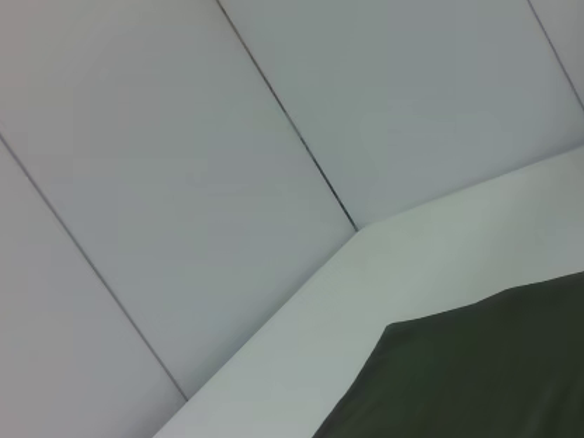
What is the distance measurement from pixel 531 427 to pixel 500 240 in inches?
14.44

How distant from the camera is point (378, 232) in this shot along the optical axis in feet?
3.872

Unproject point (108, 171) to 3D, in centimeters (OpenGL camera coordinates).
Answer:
(-22.2, 5.7, -103.7)

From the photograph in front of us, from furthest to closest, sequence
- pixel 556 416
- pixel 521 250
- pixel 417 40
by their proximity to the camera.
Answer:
pixel 417 40, pixel 521 250, pixel 556 416

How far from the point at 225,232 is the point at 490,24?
1.369 ft

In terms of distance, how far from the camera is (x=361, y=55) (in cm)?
109.9

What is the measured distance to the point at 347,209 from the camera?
1.244m

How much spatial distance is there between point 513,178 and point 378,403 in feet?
1.462

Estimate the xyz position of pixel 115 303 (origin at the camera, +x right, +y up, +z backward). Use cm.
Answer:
(-20.7, -10.0, -100.0)

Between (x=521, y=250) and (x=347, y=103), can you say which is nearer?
(x=521, y=250)

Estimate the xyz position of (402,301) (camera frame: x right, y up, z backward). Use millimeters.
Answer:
(116, -87, -890)

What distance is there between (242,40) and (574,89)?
1.488 feet

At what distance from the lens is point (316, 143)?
3.967 feet

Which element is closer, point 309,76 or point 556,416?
point 556,416

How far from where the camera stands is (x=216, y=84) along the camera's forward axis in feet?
3.781

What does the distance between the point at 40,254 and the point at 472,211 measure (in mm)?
509

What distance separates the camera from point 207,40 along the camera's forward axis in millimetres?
1155

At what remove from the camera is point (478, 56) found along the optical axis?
101.9 cm

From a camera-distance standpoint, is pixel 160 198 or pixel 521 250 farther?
pixel 160 198

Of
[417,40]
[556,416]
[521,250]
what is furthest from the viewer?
[417,40]

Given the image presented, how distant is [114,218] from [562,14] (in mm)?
563

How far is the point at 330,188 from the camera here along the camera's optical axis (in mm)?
1237

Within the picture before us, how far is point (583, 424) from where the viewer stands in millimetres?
515
